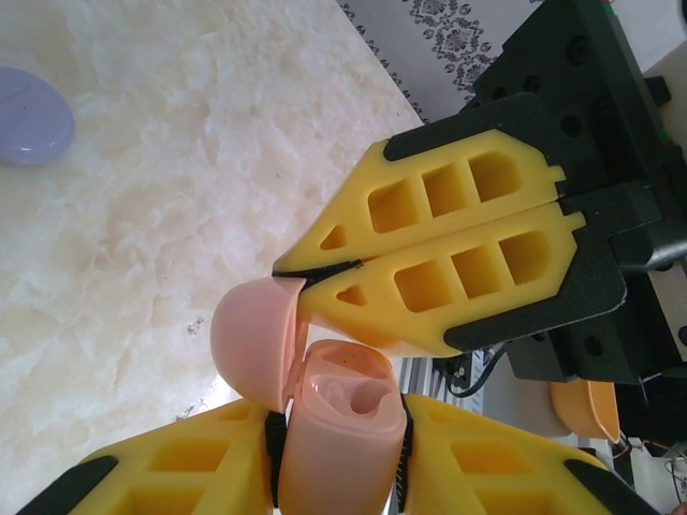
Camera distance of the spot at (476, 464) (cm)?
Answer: 7.0 centimeters
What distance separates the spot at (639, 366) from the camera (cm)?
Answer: 11.6 centimeters
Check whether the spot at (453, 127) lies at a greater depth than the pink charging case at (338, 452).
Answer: yes
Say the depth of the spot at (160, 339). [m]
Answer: 0.250 meters
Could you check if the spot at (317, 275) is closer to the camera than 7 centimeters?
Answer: no
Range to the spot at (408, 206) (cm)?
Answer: 9.6 centimeters
